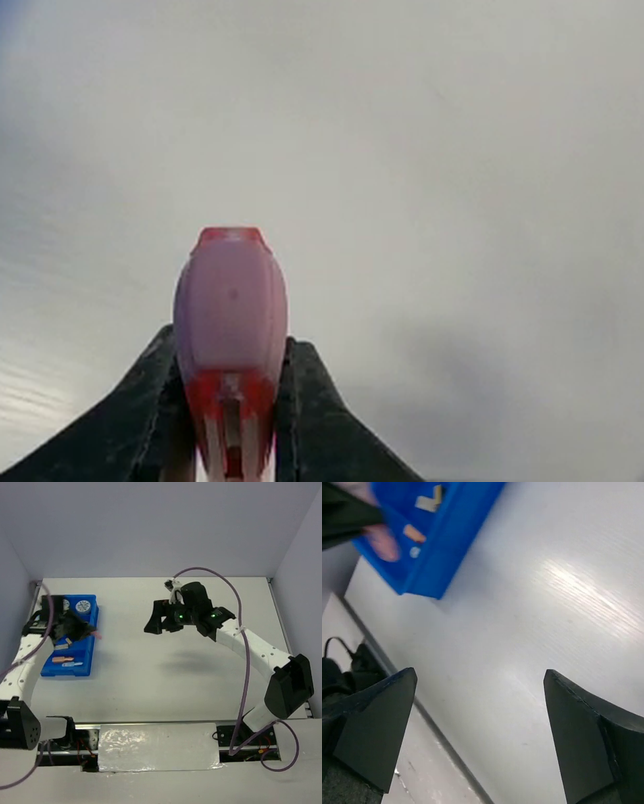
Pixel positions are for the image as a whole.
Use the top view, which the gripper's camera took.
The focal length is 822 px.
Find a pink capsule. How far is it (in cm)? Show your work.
Location: (232, 320)
Edges: (182, 377), (278, 377)
Span in pixels = 278 - 182 = 96 px
Actual span ≈ 1.2 cm
Depth = focal length · actual span / span in pixels = 822 · 1.2 / 96 = 10.3 cm
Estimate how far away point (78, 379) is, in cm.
34.3
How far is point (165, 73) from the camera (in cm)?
31.1
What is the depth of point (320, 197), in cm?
38.3
